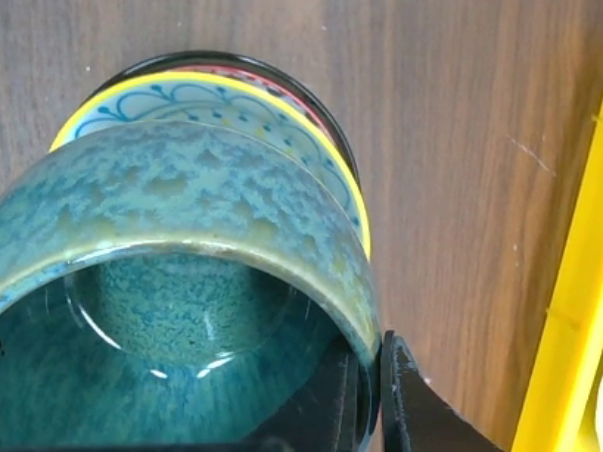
Input: Is pixel [370, 106] nearer to the camera than pixel [521, 408], or the other way round?
(A) pixel [521, 408] (B) pixel [370, 106]
Output: (B)
Input: Depth-wise, pixel [117, 24] or pixel [131, 343]: which comes first?
(A) pixel [117, 24] (B) pixel [131, 343]
Output: (B)
Input: Under 50cm from the camera, pixel [431, 312]?
(A) No (B) Yes
Output: (B)
Input: Check which of pixel [522, 0] and pixel [239, 334] is farther from the camera.
(A) pixel [522, 0] (B) pixel [239, 334]
Output: (A)
Input: Measure how far pixel [521, 408] and pixel [131, 343] are from each other.
(A) 10.6cm (B) 31.0cm (C) 18.1cm (D) 53.2cm
Output: (B)
